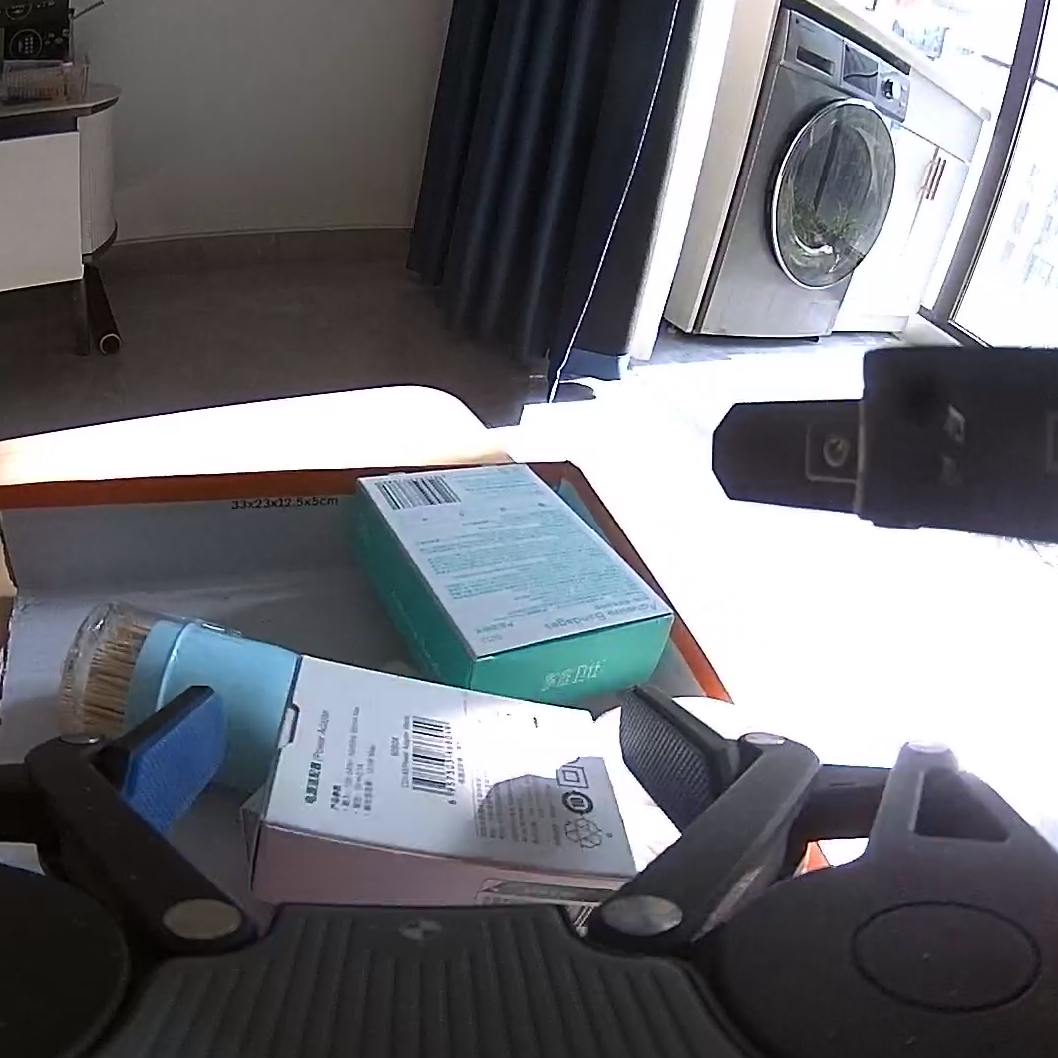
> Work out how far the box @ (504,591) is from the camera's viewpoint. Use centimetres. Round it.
23
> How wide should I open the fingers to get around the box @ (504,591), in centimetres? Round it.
11
